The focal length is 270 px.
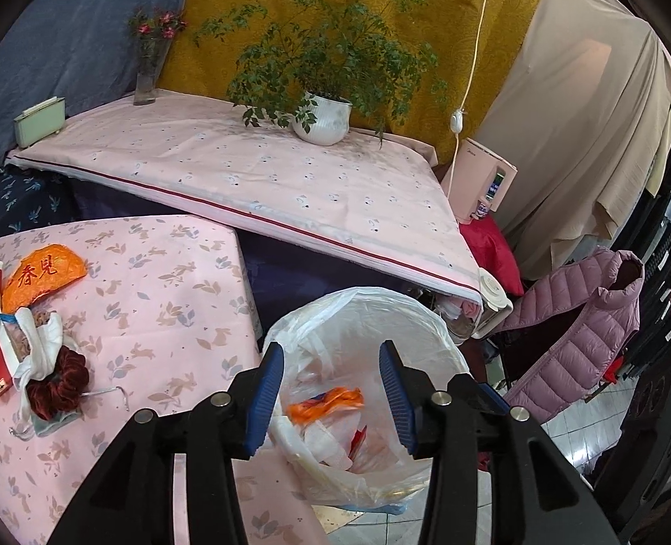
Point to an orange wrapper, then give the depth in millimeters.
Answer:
[325,400], 436 millimeters

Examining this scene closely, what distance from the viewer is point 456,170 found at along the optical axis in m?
0.698

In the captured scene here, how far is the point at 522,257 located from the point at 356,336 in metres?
0.945

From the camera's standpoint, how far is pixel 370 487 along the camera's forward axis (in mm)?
182

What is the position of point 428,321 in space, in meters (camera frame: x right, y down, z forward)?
(0.126, 0.066, 0.347)

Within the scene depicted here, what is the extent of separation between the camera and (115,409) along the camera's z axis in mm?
165

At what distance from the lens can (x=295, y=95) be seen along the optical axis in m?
0.626

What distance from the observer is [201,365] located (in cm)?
23.2

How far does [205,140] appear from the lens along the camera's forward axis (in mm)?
527

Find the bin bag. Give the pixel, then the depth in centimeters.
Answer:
(365, 308), 35.6 centimeters

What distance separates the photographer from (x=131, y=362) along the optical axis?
20.4 cm

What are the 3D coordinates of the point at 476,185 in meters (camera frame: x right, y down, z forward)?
(0.410, -0.253, 0.682)

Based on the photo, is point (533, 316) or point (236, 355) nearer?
point (236, 355)

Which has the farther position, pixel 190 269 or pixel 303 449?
pixel 190 269

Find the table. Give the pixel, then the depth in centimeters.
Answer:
[166, 299], 27.1 centimeters

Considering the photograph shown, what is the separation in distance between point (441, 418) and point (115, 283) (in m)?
0.361

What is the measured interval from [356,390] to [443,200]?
0.505 meters

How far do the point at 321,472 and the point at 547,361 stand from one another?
68.3 centimetres

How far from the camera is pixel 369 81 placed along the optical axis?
52.3 cm

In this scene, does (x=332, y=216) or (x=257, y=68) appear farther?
(x=257, y=68)
